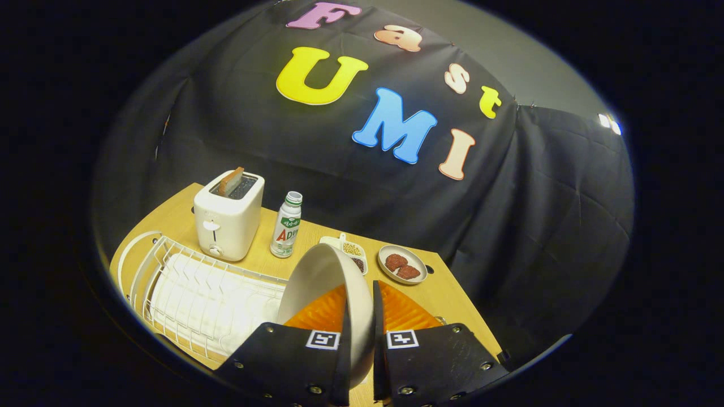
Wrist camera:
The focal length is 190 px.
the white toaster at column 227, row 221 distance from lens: 28 cm
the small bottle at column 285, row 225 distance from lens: 38 cm
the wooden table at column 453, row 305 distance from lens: 50 cm
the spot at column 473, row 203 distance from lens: 100 cm
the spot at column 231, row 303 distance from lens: 24 cm
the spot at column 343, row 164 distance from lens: 73 cm
